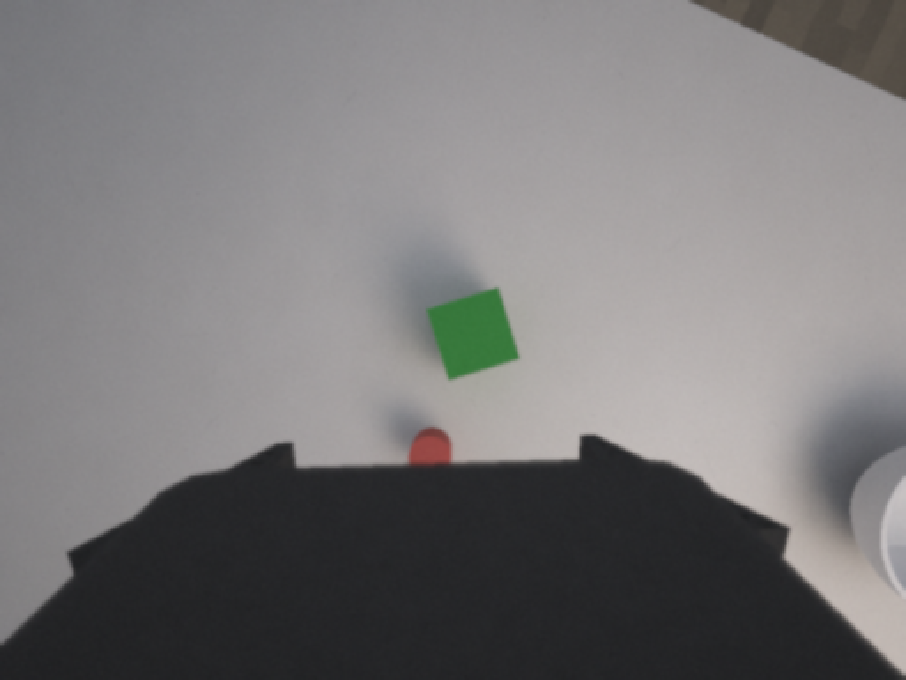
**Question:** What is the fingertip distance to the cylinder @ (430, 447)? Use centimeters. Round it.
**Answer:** 12 centimeters

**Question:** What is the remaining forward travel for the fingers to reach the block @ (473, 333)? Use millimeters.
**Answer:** 105 millimeters

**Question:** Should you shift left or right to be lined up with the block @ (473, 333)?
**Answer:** right

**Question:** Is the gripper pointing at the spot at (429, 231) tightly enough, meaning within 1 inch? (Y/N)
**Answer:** N

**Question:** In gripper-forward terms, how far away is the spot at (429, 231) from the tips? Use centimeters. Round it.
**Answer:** 16 centimeters

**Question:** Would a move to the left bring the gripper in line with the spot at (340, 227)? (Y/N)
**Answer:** Y

